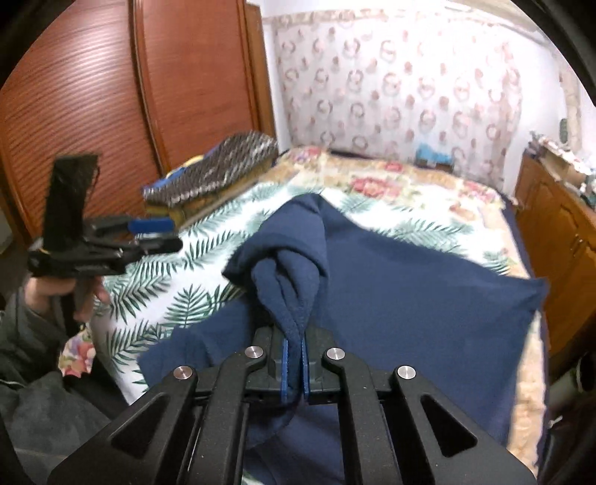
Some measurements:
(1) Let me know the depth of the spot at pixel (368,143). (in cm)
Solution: about 188.8 centimetres
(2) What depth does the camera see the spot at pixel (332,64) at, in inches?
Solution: about 61.4 inches
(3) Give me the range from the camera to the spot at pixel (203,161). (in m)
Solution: about 0.518 metres
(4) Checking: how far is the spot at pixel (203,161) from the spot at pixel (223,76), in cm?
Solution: about 85.6 centimetres
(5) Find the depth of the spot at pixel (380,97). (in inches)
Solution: about 61.6 inches
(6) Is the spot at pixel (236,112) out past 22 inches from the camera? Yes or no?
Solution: yes
